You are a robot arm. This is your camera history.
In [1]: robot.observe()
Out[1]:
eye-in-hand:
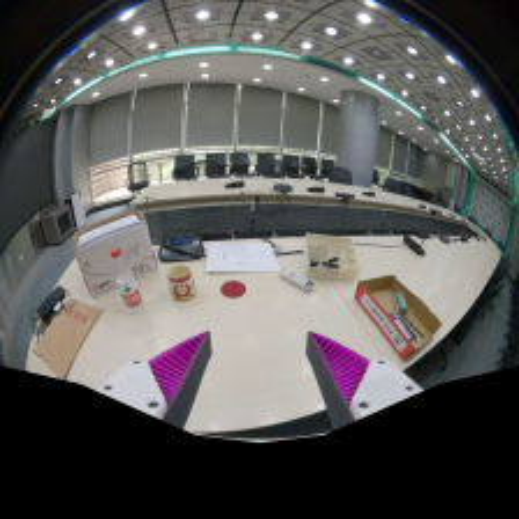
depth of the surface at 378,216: 262.0 centimeters
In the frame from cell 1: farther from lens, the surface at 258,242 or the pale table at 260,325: The surface at 258,242
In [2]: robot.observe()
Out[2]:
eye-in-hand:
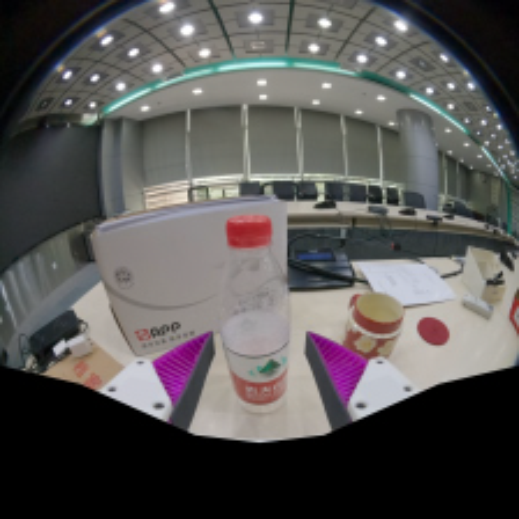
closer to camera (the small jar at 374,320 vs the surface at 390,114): The small jar at 374,320
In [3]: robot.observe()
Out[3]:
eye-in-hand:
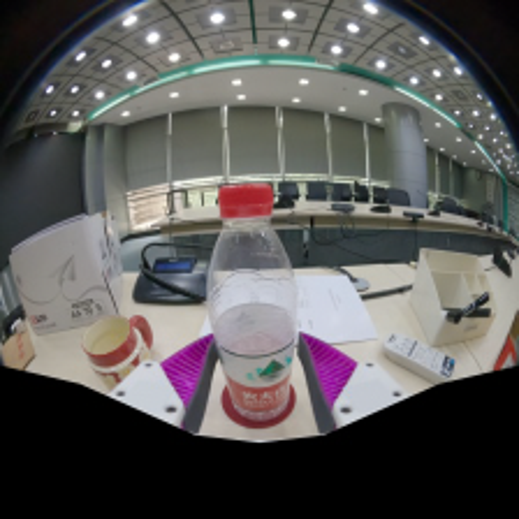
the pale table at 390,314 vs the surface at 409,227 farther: The surface at 409,227
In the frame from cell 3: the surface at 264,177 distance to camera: 476.2 centimeters
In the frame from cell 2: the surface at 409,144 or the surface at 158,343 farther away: The surface at 409,144
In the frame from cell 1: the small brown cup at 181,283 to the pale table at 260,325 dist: 27.5 centimeters
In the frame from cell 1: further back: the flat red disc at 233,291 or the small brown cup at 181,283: The flat red disc
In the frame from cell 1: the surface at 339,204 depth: 217.3 centimeters
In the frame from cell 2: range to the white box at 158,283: 25.3 centimeters
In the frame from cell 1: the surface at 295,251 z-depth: 95.7 centimeters
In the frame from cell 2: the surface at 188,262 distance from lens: 26.7 centimeters
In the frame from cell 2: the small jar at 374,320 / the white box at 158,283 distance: 28.8 centimeters
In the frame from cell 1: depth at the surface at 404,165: 690.7 centimeters
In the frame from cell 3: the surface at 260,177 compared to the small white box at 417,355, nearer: The small white box at 417,355
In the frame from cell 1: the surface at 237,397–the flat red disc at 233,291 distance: 38.2 centimeters
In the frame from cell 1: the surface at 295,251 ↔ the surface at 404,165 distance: 988.4 centimeters
